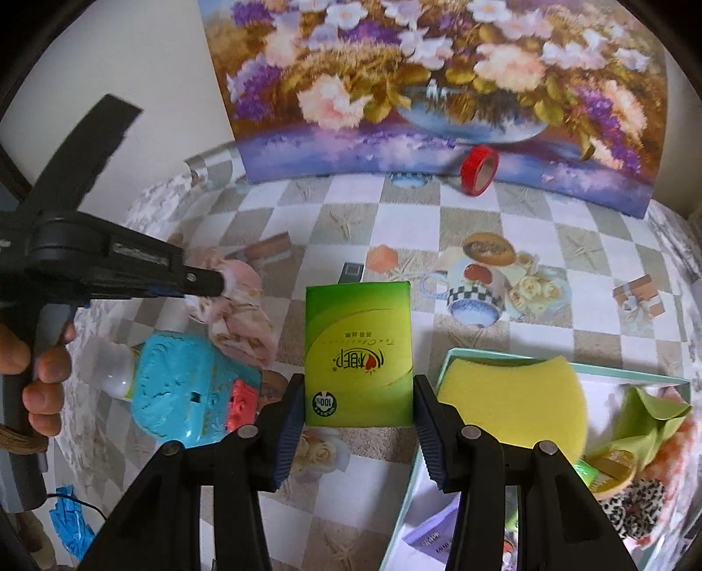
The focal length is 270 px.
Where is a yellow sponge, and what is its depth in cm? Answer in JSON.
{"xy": [513, 404], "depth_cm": 13.1}
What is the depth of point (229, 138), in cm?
37.8
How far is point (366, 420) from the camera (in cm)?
10.3
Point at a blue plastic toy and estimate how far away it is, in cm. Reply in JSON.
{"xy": [189, 395], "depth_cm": 14.0}
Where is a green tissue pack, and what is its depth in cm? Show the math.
Pixel: (359, 352)
Endpoints: (356, 283), (359, 427)
Span in the image = sqrt((359 - 356)**2 + (427 - 283)**2) = 144 px
Real span ~ 6.1 cm
Distance from the camera = focal length * real span / span in the image = 270 * 6.1 / 144 = 11.4 cm
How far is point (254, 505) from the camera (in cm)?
5.1
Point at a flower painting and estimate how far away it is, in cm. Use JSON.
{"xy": [439, 88], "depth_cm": 20.1}
